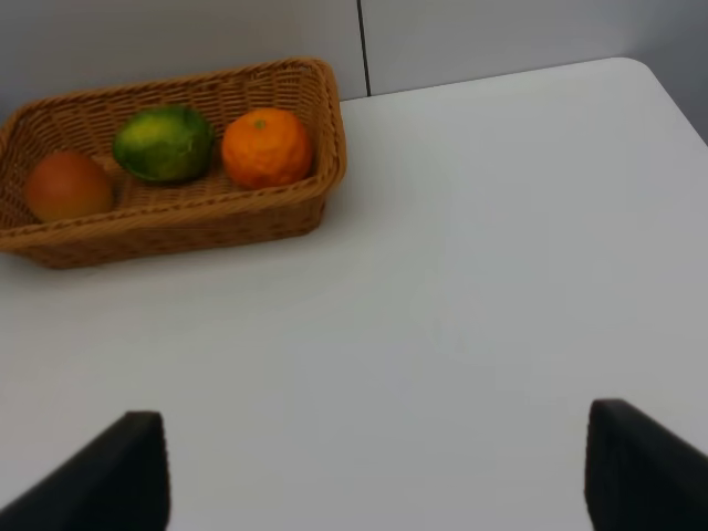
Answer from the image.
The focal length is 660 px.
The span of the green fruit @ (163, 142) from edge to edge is 84 millimetres.
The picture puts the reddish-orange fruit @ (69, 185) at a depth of 540 millimetres.
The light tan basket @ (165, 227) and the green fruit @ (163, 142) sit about 92 millimetres from each other.
